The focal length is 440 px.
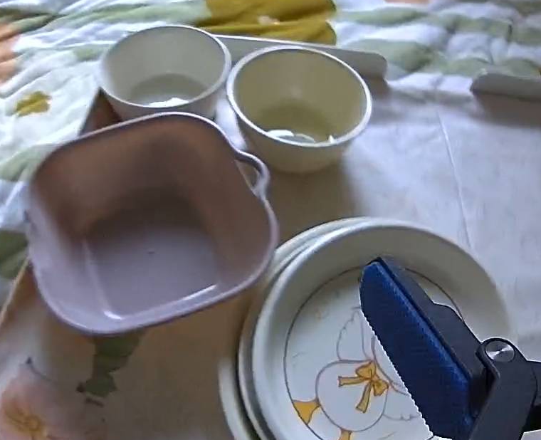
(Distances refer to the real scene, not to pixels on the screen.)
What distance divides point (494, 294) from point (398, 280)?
8.50 inches

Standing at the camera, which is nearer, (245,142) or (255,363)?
(255,363)

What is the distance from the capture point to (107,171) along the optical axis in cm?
30.1

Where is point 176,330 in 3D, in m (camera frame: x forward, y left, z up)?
(0.281, 0.059, -0.075)

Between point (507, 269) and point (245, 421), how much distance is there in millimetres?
240

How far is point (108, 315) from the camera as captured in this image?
0.28 m

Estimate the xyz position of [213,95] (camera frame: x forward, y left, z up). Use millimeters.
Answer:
(328, 43, 96)

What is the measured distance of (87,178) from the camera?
29.4 cm

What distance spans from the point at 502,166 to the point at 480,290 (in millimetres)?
165

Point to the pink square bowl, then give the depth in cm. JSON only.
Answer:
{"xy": [149, 238], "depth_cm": 31.3}

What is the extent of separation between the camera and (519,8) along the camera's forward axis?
0.89m

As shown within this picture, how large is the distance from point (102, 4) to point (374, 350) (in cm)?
79.3

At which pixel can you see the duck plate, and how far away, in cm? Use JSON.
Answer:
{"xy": [327, 380], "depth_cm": 25.6}

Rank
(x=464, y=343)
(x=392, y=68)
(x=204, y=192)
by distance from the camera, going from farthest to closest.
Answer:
(x=392, y=68) > (x=204, y=192) > (x=464, y=343)

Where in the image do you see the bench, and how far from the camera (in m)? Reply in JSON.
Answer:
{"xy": [463, 181], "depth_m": 0.371}

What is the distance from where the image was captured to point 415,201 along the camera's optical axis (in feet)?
1.16

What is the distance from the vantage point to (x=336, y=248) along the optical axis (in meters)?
0.28

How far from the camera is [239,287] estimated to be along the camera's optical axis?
0.24m

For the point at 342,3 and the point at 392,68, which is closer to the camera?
the point at 392,68

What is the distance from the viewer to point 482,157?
38.8 cm
